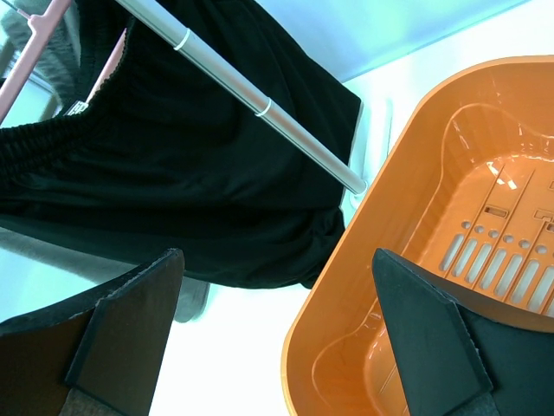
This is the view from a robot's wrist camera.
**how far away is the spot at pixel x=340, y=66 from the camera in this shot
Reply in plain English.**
Looking through the camera, the spot at pixel x=340, y=66 is about 696 millimetres away.

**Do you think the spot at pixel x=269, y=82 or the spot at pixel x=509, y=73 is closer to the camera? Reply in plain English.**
Between the spot at pixel x=509, y=73 and the spot at pixel x=269, y=82, the nearer to the camera turns out to be the spot at pixel x=509, y=73.

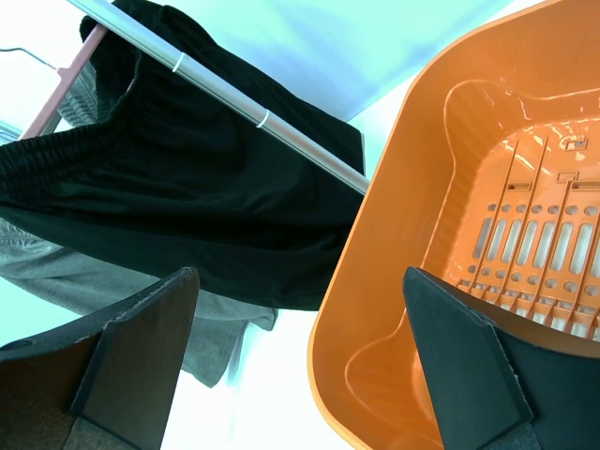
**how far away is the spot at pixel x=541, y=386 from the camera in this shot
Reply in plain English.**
Looking through the camera, the spot at pixel x=541, y=386 is about 65 millimetres away.

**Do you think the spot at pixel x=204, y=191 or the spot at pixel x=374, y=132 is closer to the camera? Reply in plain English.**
Between the spot at pixel x=374, y=132 and the spot at pixel x=204, y=191, the nearer to the camera turns out to be the spot at pixel x=204, y=191.

